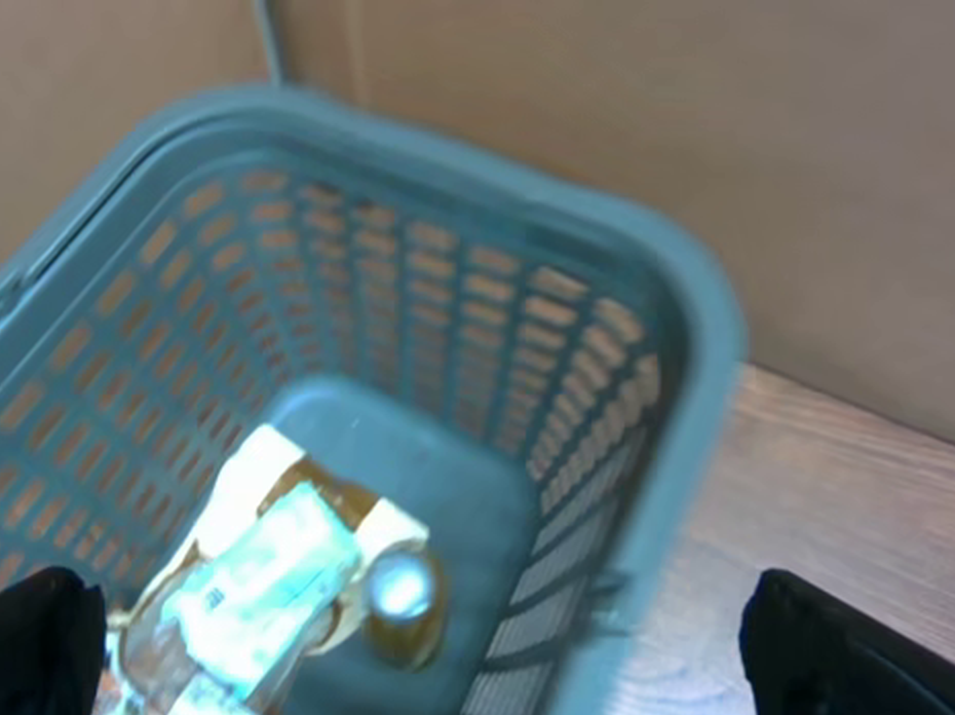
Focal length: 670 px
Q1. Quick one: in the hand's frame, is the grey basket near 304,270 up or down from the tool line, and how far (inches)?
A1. Go 2.3 inches down.

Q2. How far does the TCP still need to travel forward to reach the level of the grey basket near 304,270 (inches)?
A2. The grey basket near 304,270: 13.5 inches.

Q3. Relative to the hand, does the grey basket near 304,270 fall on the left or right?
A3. That's left.

